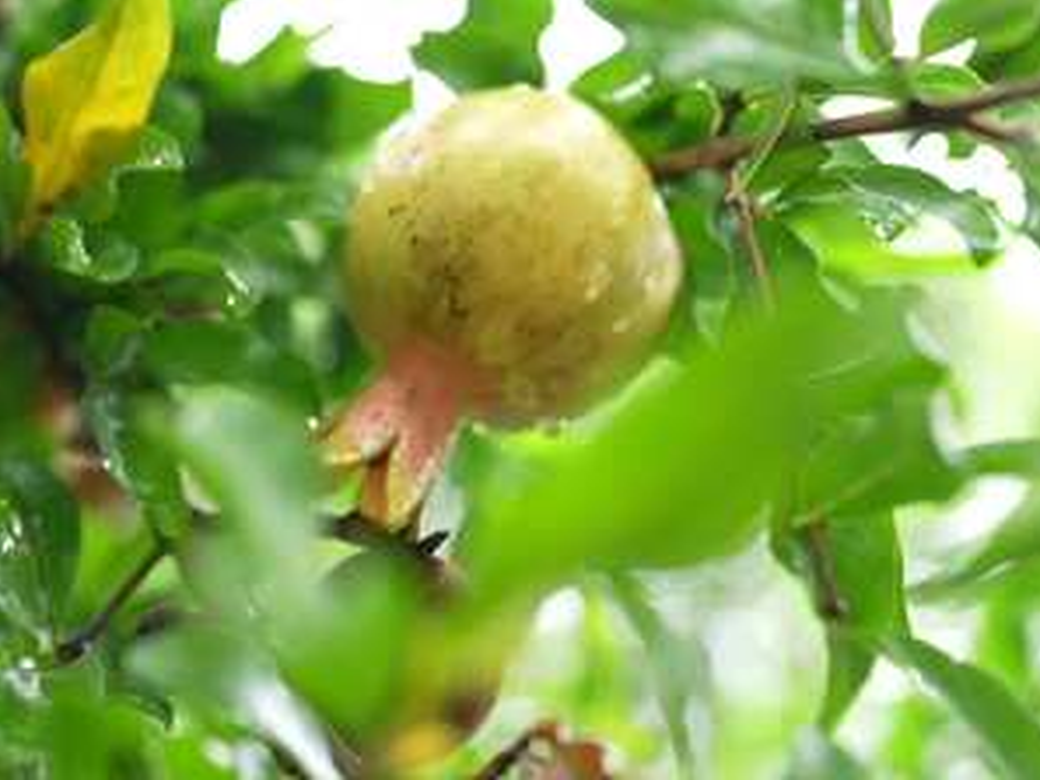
Prompt: Distance of the pomegranate fruit from the lens (m)?
Response: Looks like 0.604 metres.

Prompt: How far into the scene is the spot at pixel (40, 159), counting from the camera (m)?
Response: That's 0.610 metres.

Prompt: What's the z-distance of the green leaf at (660, 463) from the camera (m)?
Response: Estimated at 0.377 metres.

Prompt: What is the Euclidean distance between the spot at pixel (590, 365) and the green leaf at (660, 463) (m)?
Response: I get 0.237 metres.

Prompt: Next: depth of the yellow leaf at (96, 92) minus depth of the spot at pixel (330, 624). (Unit: m)
Response: It's 0.205 metres deeper.

